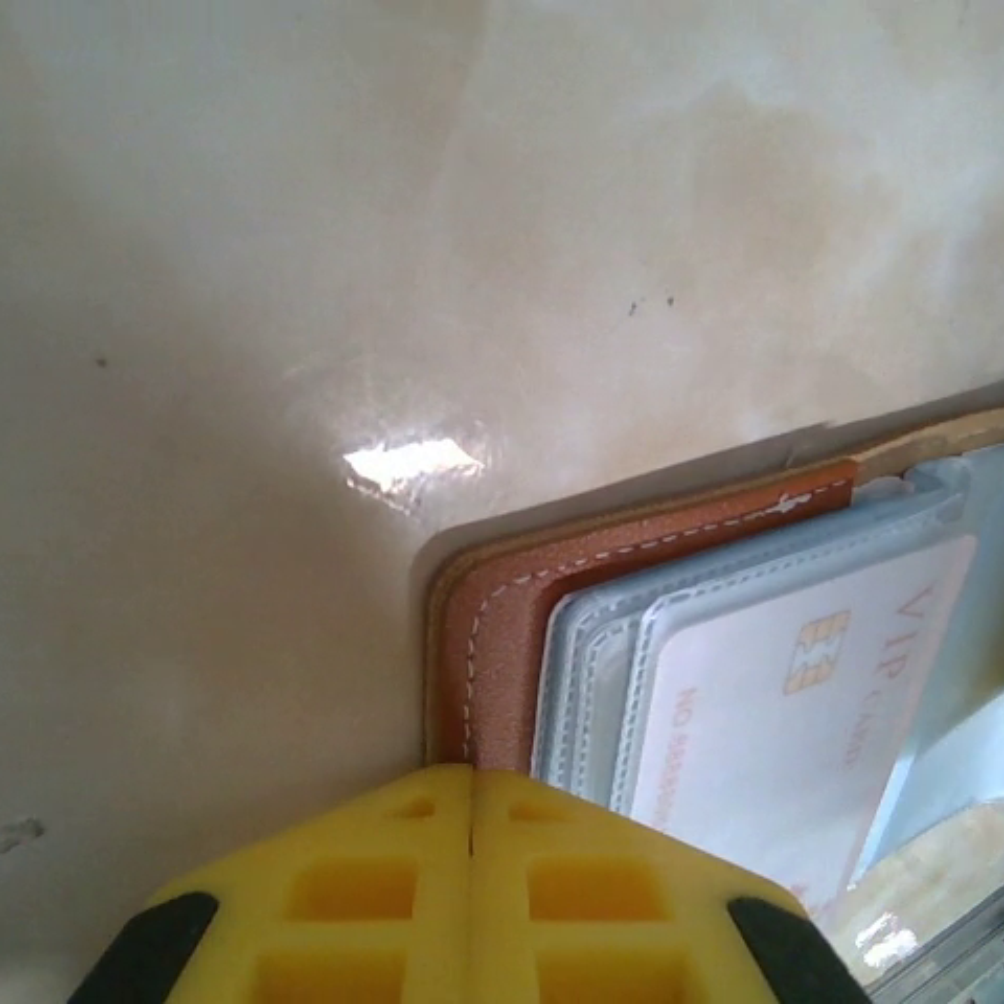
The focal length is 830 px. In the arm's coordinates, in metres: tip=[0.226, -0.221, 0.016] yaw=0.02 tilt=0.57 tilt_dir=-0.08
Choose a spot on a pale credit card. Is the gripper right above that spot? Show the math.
Pale credit card: pixel (793, 693)
Where the gripper would land: (454, 787)
Gap right in the image ≈ 0.043 m
Gap up in the image ≈ 0.004 m
Image right, in the arm's axes = (cos(yaw), sin(yaw)) = (cos(0.02), sin(0.02)) = (1.000, 0.020)
Image up, in the arm's axes = (-sin(yaw), cos(yaw)) = (-0.020, 1.000)
Move = gap right × image right + gap up × image up = 0.043 × (1.000, 0.020) + 0.004 × (-0.020, 1.000) = (0.043, 0.005) m
Goal = tip + move = (0.226, -0.221) + (0.043, 0.005) = (0.269, -0.216) m
Length of the move = √(0.043² + 0.005²) = 0.043 m
Lined up (within 0.02 m)? 0.043 ≥ 0.02, so no
